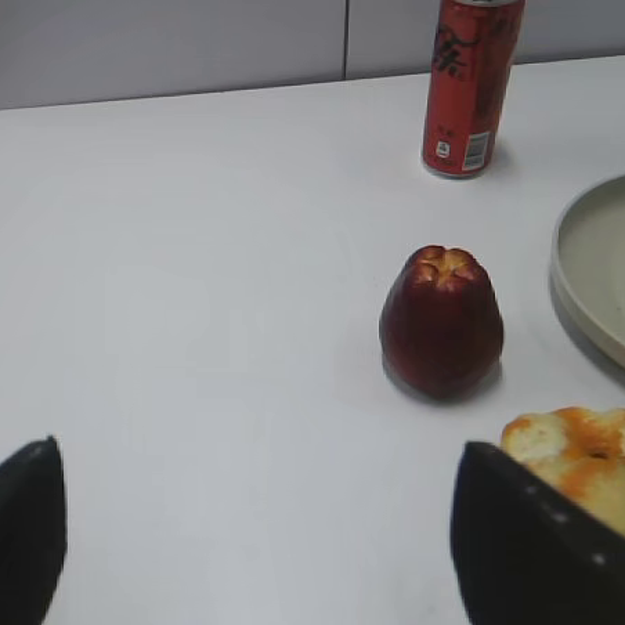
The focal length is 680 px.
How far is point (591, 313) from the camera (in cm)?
40.1
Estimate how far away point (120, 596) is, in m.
0.344
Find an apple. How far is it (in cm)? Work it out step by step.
Location: (441, 322)
Edge pixels: (441, 246), (441, 401)
Apparent size = 401 - 246 = 155 px
Real size ≈ 9.0 cm
Depth = focal length * real size / apparent size = 680 * 9.0 / 155 = 39.5 cm
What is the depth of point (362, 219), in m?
0.524
